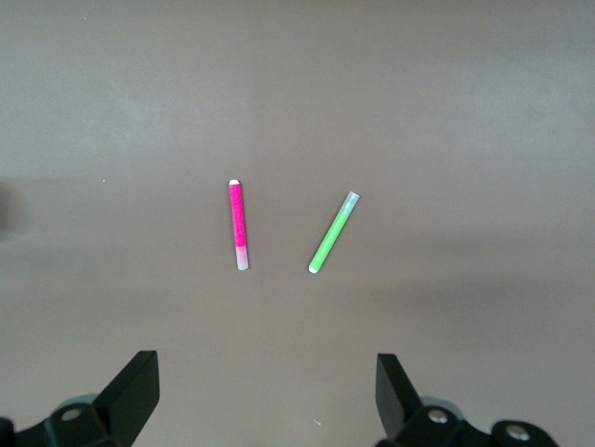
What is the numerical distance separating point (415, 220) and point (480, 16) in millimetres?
289

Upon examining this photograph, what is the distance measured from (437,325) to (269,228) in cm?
30.2

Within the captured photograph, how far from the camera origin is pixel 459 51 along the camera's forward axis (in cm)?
50.9

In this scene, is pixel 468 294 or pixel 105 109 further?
pixel 468 294

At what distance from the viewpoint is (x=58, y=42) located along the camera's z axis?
510mm

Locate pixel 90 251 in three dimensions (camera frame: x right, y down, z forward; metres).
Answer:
(-0.315, 0.042, 0.560)

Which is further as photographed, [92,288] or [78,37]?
[92,288]

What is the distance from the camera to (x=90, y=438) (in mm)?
96

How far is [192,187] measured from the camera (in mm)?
543

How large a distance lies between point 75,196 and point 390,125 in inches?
18.55

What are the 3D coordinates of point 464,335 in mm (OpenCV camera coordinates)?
(262, 175, 579)

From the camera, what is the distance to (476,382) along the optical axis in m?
0.593

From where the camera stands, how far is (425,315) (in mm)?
574

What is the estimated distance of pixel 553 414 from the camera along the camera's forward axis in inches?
23.67

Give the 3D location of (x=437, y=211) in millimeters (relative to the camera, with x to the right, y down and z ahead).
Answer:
(206, -17, 547)

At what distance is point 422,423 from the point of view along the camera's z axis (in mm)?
102

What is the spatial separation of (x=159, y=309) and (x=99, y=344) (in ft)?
0.390

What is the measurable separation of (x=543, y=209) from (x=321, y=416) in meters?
0.473

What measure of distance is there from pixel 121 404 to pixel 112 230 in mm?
493

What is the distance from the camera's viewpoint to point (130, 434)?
12.2 centimetres

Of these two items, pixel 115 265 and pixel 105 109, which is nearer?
pixel 105 109
